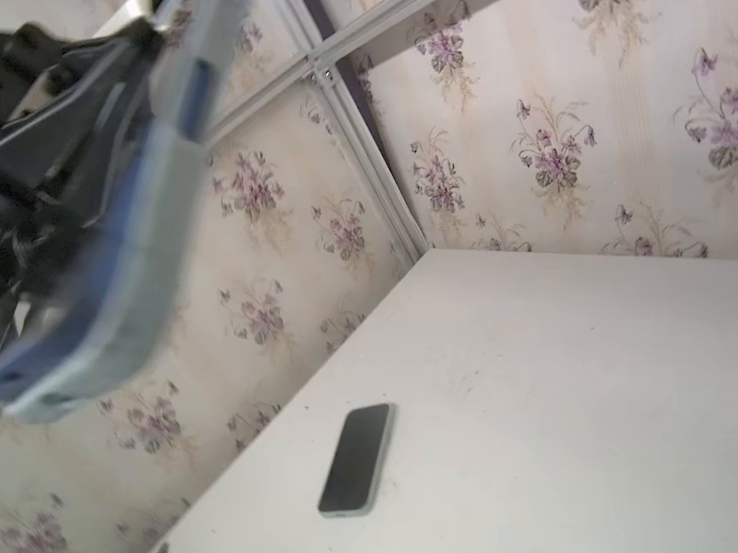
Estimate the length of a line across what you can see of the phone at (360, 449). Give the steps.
Real span ≈ 14.6 cm
Edge pixels: (341, 516), (374, 405)
Apparent span = √((374 - 341)² + (516 - 405)²) = 116 px
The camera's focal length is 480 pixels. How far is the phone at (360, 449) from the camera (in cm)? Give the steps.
Depth = focal length × real span / apparent span = 480 × 14.6 / 116 = 60.4 cm
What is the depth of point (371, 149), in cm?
87.3
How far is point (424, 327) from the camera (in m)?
0.754
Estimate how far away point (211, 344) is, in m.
0.789
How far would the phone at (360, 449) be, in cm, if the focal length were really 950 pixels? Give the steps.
Depth = focal length × real span / apparent span = 950 × 14.6 / 116 = 119.6 cm
